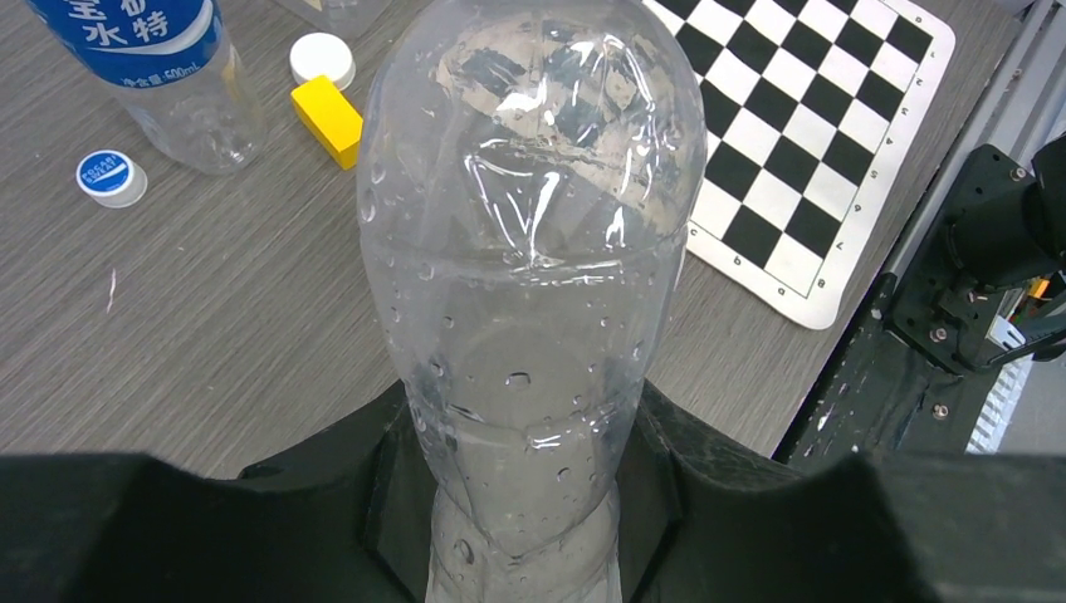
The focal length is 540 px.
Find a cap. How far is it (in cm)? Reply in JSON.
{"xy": [319, 55], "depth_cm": 35.2}
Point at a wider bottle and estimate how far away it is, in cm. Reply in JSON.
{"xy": [153, 47], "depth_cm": 21.9}
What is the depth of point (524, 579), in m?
0.09
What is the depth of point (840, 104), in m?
0.44
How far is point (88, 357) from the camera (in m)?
0.29
